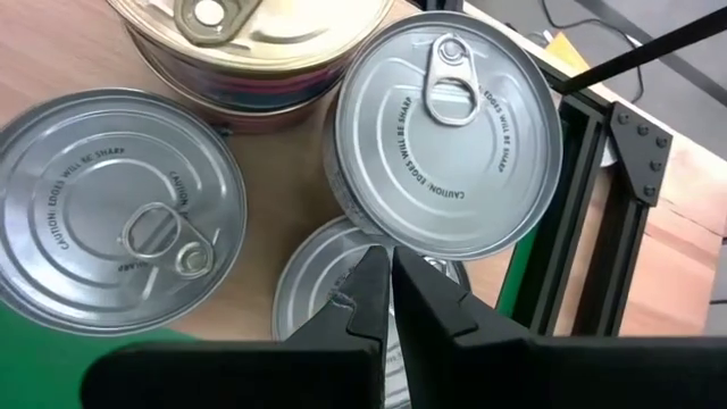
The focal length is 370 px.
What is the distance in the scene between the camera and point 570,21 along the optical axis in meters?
1.364

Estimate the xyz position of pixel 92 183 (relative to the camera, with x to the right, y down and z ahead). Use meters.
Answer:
(-0.094, -0.007, 0.127)

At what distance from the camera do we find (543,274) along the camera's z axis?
0.817 feet

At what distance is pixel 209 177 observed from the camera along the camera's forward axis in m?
0.136

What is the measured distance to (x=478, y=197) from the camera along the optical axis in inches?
5.11

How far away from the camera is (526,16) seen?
1312mm

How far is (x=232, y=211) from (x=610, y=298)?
0.264 metres

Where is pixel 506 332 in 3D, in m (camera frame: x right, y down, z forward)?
(0.023, 0.021, 0.060)

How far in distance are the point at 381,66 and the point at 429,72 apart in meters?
0.018

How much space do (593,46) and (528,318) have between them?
5.005 ft

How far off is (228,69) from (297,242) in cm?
9.7

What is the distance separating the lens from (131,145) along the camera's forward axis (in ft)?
0.429

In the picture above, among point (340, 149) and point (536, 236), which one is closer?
point (340, 149)

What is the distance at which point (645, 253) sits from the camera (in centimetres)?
28.6

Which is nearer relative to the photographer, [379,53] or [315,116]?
[379,53]

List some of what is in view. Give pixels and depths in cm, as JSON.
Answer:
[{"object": "gold-lidded tin", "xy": [251, 33], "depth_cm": 9.3}]

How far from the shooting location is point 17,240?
0.393 feet

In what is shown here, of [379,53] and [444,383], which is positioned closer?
[444,383]
